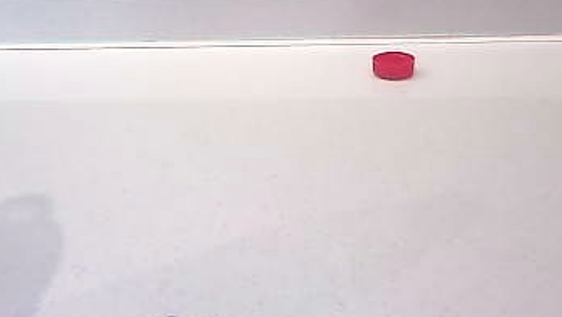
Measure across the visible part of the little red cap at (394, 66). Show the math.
Physical size ≈ 3.2 cm
Opposite edges: (373, 66), (414, 66)
Size in pixels = 414 - 373 = 41 px
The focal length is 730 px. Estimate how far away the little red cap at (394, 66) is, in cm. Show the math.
Depth = focal length × physical size / size in pixels = 730 × 3.2 / 41 = 57.0 cm
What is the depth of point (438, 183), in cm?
42.4
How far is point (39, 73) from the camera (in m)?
0.634
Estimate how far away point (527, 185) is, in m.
0.417
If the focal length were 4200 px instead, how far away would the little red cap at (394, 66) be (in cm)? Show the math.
Depth = focal length × physical size / size in pixels = 4200 × 3.2 / 41 = 327.8 cm
